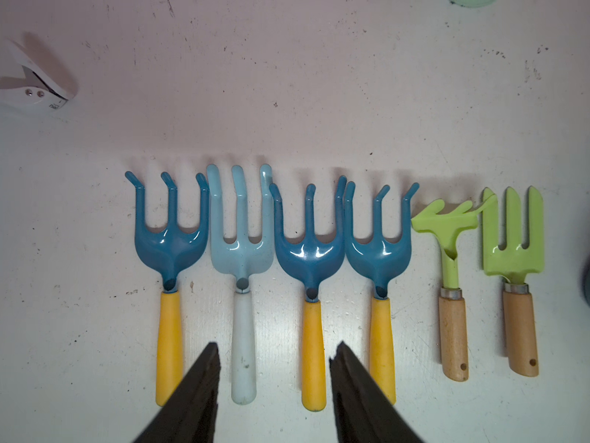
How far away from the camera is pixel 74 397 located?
23.4cm

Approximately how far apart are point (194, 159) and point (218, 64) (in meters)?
0.09

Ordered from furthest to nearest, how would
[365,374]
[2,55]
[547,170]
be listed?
[547,170] > [2,55] > [365,374]

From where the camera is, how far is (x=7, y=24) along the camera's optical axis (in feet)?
0.68

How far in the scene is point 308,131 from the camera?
10.06 inches

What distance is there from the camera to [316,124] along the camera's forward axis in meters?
0.26

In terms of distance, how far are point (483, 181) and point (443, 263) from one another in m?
0.10

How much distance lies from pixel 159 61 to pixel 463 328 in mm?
394

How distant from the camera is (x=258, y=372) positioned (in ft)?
0.85

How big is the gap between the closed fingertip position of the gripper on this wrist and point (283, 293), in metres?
0.17

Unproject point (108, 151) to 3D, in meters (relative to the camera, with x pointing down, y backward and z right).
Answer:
(-0.064, -0.227, -0.183)

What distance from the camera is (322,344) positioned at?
25.4 cm

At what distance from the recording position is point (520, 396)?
30.8cm

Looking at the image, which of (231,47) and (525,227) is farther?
(525,227)

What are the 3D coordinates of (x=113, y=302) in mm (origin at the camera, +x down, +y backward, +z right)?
(76, -235, -184)

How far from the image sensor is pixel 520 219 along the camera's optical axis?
0.962 feet

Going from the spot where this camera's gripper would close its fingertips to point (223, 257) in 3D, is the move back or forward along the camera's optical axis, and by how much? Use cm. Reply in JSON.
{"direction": "forward", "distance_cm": 14.6}

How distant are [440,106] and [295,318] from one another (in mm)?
259

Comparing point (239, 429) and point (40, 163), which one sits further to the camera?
point (239, 429)

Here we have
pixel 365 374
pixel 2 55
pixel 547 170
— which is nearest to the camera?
pixel 365 374

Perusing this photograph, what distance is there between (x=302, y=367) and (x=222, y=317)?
9.5 centimetres

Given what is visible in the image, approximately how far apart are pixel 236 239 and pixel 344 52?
0.21 meters

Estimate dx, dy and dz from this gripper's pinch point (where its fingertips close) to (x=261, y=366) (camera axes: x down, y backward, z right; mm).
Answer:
(93, -165, -28)

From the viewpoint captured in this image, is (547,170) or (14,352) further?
(547,170)

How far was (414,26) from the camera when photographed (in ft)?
0.87

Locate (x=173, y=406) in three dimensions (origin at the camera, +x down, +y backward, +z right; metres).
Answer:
(0.045, -0.063, -0.032)

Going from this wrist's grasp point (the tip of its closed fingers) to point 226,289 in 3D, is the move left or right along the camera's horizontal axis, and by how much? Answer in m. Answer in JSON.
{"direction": "left", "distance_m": 0.064}
